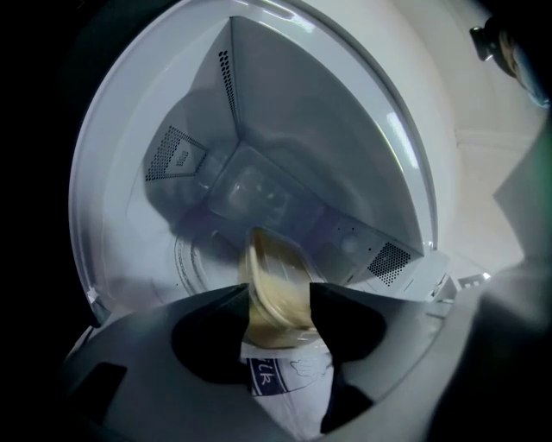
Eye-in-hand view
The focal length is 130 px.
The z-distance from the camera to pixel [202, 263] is 13.6 cm.
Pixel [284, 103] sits 7.5 cm from the camera.
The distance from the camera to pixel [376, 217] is 16.2 cm.
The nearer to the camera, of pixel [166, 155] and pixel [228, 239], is pixel [166, 155].
